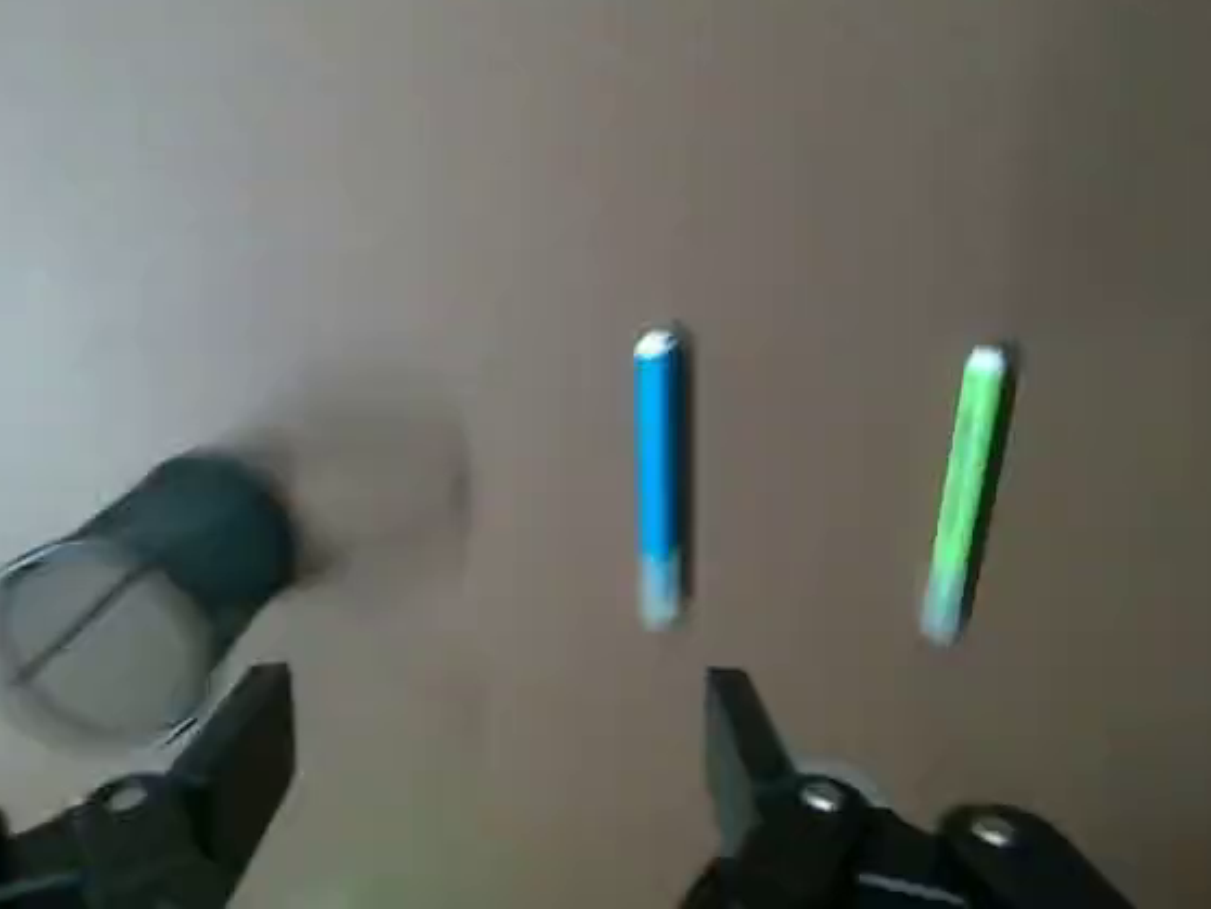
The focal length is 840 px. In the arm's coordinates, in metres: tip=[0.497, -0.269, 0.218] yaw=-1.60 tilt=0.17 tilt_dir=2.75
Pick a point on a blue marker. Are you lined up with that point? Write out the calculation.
Blue marker: at (658, 476)
Where the gripper would land: (563, 379)
Gap right in the image ≈ 0.042 m
Gap up in the image ≈ -0.043 m
Image right, in the arm's axes = (cos(yaw), sin(yaw)) = (cos(-1.60), sin(-1.60)) = (-0.029, -1.000)
Image up, in the arm's axes = (-sin(yaw), cos(yaw)) = (1.000, -0.029)
Move = gap right * image right + gap up * image up = 0.042 * (-0.029, -1.000) + (-0.043) * (1.000, -0.029) = (-0.044, -0.041) m
New position = tip + move = (0.497, -0.269) + (-0.044, -0.041) = (0.453, -0.310) m
Distance to move = sqrt((-0.044)^2 + (-0.041)^2) = 0.060 m
Lined up (within 0.02 m)? 0.060 >= 0.02, so no
